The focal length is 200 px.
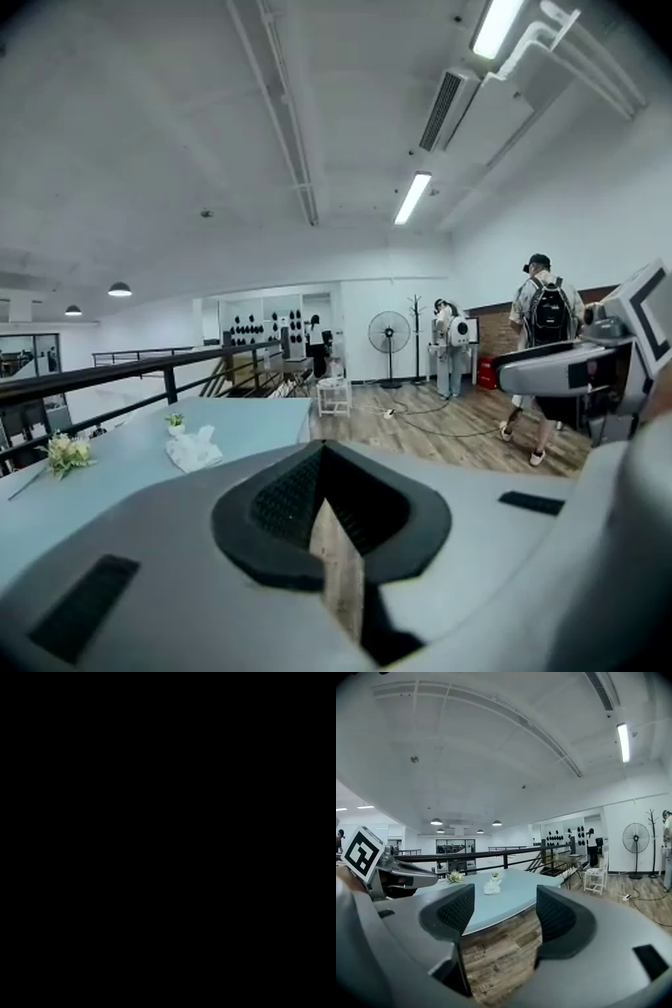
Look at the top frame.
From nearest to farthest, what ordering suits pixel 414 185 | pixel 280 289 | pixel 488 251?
1. pixel 414 185
2. pixel 488 251
3. pixel 280 289

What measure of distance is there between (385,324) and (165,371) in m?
3.32

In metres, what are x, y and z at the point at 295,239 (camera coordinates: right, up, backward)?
(-0.784, 1.957, -3.728)

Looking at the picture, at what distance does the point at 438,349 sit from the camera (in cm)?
304.4

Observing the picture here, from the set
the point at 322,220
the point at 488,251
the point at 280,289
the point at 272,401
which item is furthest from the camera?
the point at 280,289

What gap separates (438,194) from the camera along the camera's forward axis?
269.4 cm

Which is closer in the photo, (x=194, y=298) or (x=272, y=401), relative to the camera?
(x=272, y=401)

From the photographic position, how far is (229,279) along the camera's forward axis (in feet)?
12.22

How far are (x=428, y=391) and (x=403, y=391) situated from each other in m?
0.43

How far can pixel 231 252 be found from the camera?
3.69m

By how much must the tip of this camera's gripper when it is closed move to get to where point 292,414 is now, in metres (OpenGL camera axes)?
(-0.192, -0.293, -0.722)

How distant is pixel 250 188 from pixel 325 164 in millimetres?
1303

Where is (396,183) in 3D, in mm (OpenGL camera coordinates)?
(959, 2373, -2616)

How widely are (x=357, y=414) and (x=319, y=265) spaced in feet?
9.10

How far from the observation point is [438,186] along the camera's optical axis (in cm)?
226.9

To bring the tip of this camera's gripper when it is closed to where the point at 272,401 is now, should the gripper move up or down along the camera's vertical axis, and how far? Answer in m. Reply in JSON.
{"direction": "down", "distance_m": 0.295}

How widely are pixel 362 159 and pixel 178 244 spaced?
4.26 m

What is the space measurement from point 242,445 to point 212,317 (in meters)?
5.60

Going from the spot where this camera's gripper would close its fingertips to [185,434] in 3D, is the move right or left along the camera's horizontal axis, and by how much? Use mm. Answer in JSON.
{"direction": "left", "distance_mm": 549}

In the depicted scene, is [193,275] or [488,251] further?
[193,275]

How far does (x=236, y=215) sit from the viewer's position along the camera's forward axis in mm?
3245

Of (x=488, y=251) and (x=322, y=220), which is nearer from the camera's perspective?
(x=488, y=251)

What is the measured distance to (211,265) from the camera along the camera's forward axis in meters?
3.68

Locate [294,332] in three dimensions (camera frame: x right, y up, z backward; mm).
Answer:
(-1200, 97, -5677)

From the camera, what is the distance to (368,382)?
3.86 meters

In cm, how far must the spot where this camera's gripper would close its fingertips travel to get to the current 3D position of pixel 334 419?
248.1

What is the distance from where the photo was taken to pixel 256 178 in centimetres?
243.9
